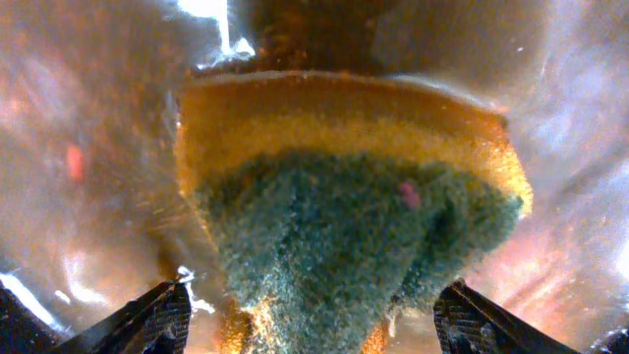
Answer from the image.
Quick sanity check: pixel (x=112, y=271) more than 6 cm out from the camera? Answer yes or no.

yes

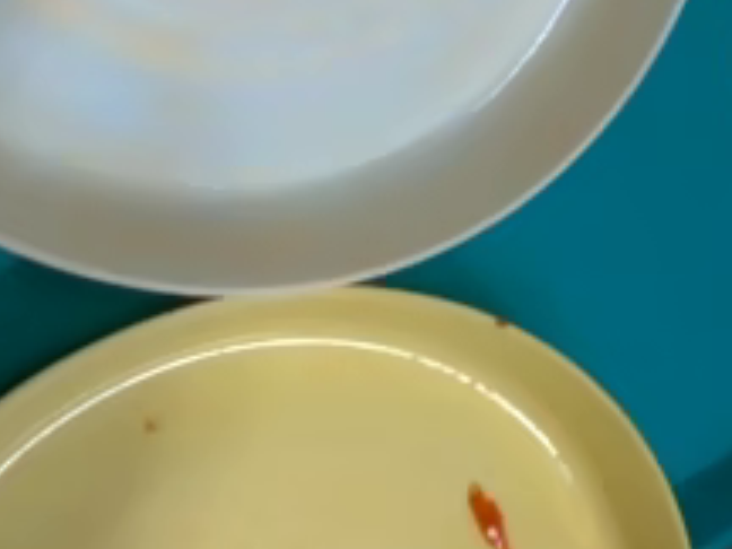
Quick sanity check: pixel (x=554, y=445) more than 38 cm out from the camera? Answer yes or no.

no

